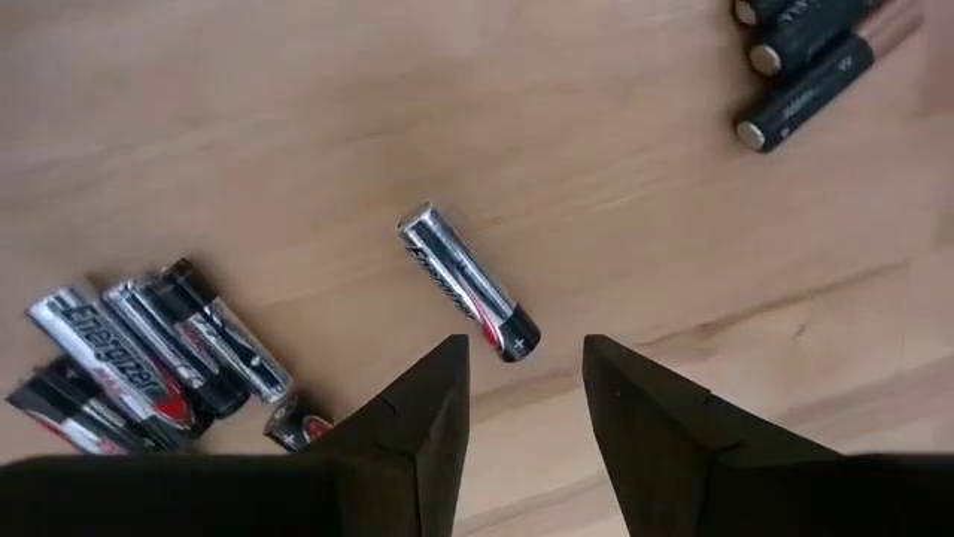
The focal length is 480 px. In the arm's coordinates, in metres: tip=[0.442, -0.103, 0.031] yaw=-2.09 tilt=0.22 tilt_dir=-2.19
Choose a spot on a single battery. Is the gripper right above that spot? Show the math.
Single battery: pixel (465, 284)
Where the gripper would land: (503, 318)
Gap right in the image ≈ -0.010 m
Gap up in the image ≈ 0.011 m
Image right, in the arm's axes = (cos(yaw), sin(yaw)) = (cos(-2.09), sin(-2.09)) = (-0.496, -0.868)
Image up, in the arm's axes = (-sin(yaw), cos(yaw)) = (0.868, -0.496)
Move = gap right × image right + gap up × image up = -0.010 × (-0.496, -0.868) + 0.011 × (0.868, -0.496) = (0.015, 0.003) m
Target = tip + move = (0.442, -0.103) + (0.015, 0.003) = (0.457, -0.100) m
Length of the move = √(0.015² + 0.003²) = 0.015 m
Lined up (within 0.02 m)? 0.015 < 0.02, so yes
